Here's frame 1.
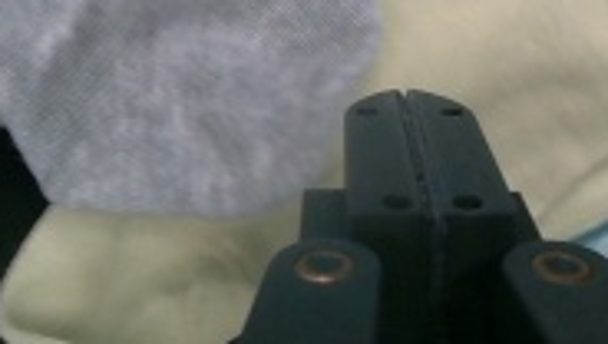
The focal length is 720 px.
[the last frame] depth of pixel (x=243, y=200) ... 13.8 centimeters
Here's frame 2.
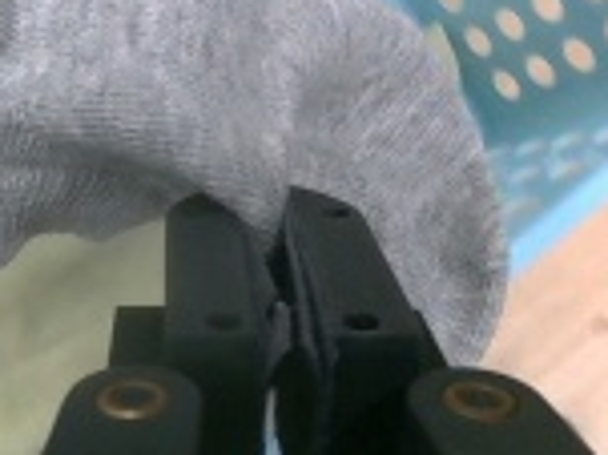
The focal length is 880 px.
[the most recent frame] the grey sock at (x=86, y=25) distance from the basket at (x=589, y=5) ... 15.5 centimeters
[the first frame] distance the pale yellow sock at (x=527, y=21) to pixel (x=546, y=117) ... 2.4 centimeters
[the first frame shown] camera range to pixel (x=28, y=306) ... 14.8 centimeters
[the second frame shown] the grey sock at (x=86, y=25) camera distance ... 10.2 centimeters
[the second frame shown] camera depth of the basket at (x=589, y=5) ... 22.1 centimeters
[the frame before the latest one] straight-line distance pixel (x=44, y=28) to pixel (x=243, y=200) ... 5.1 centimeters
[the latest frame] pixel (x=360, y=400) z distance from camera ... 8.2 centimeters
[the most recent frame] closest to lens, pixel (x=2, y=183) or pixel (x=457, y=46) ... pixel (x=2, y=183)
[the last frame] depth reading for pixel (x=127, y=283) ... 22.9 centimeters
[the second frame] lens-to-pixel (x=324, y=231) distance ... 10.3 centimeters
